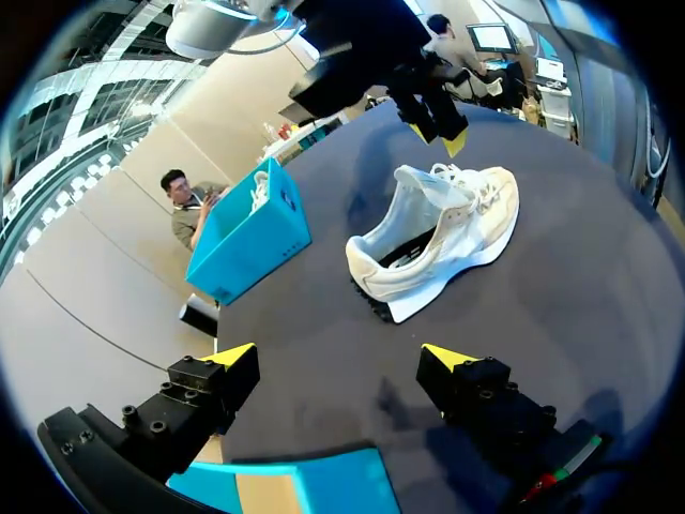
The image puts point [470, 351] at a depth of 8.5 inches.
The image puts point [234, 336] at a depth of 18.2 inches.
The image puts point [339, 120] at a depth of 62.7 inches.
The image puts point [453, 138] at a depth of 6.8 inches.
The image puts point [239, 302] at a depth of 20.8 inches.
